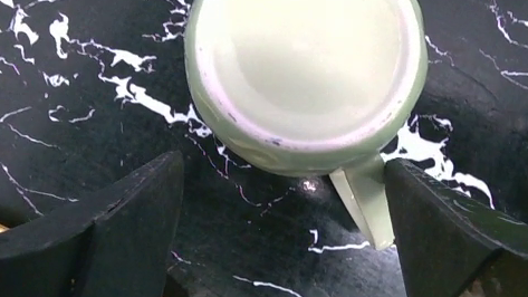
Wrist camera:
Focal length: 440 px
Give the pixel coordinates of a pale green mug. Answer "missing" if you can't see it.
x=306, y=53
